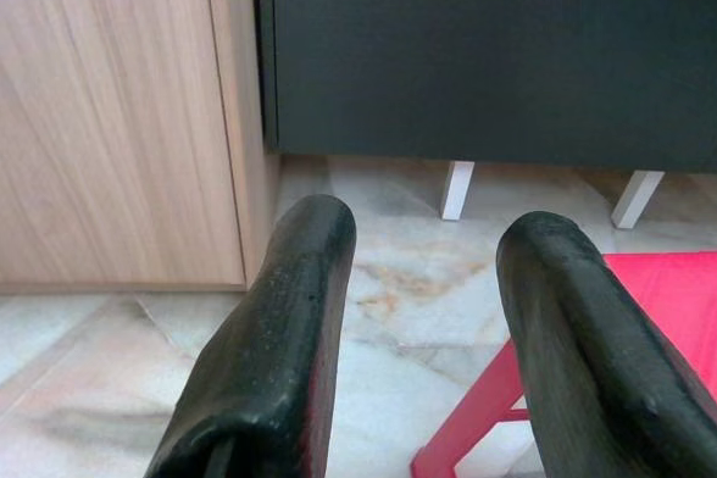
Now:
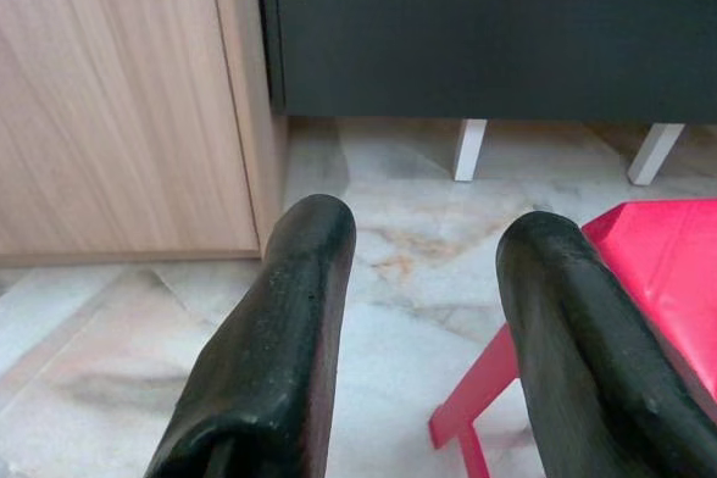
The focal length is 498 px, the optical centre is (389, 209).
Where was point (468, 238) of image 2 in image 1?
[454, 277]
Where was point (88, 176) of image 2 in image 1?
[78, 207]
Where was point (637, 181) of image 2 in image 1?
[620, 224]
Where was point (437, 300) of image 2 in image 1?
[421, 339]
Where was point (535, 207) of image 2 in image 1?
hidden
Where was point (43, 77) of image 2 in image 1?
[40, 111]
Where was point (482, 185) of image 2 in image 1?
[469, 225]
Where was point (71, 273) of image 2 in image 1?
[53, 303]
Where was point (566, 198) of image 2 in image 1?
hidden
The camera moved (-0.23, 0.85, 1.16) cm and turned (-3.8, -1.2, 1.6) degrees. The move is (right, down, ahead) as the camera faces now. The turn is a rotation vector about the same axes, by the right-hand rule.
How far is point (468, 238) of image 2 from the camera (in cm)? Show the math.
Match in image 1: (454, 277)
Lens distortion: small
With the camera's turn undone = (454, 277) rotated by (3.8, 1.2, -1.6) degrees = (466, 242)
Parallax in y = 242 − 238 = 4 px, too small to triangulate
Estimated depth ≈ 93.3 cm
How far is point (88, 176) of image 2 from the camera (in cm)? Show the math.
Match in image 1: (78, 207)
Lens distortion: small
With the camera's turn undone = (78, 207) rotated by (3.8, 1.2, -1.6) degrees = (91, 183)
Parallax in y = 183 − 176 = 7 px, too small to triangulate
Estimated depth ≈ 62.5 cm
